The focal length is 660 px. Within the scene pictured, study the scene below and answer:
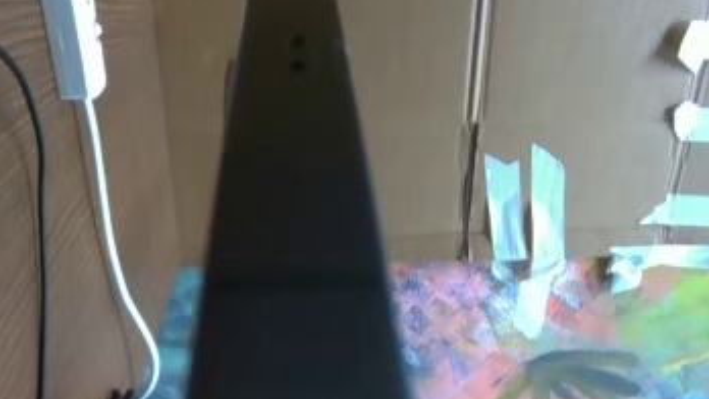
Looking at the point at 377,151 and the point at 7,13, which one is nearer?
the point at 7,13

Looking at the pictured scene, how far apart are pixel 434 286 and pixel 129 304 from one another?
56.8 cm

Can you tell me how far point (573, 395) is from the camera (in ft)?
3.92

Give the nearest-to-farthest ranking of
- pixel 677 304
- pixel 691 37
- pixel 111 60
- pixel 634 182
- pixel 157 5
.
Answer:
pixel 111 60 < pixel 157 5 < pixel 691 37 < pixel 634 182 < pixel 677 304

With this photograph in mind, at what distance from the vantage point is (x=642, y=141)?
40.10 inches

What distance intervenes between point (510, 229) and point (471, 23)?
0.32m

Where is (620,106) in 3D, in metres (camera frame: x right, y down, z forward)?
(0.375, -0.129, 0.995)

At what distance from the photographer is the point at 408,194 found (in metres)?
1.01

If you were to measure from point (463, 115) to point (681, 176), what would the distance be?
1.158 feet

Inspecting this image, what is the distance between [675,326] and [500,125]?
0.49 metres

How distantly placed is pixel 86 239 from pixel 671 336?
1.00 m

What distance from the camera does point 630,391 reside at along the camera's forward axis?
1.20m

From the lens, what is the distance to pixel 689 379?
1.20m

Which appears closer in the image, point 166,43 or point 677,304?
point 166,43

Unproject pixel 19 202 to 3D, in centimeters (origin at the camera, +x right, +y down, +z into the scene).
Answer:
(-22.3, 0.2, 42.3)

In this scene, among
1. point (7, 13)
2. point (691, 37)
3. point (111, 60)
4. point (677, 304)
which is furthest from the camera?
point (677, 304)

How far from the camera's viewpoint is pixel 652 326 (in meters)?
1.15

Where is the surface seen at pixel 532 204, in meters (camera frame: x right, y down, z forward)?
(0.267, 0.010, 1.038)

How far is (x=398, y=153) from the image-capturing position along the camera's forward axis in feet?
3.24

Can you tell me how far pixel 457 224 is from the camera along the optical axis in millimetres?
1040

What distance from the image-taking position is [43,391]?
0.44 metres

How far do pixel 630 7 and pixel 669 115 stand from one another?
171 millimetres
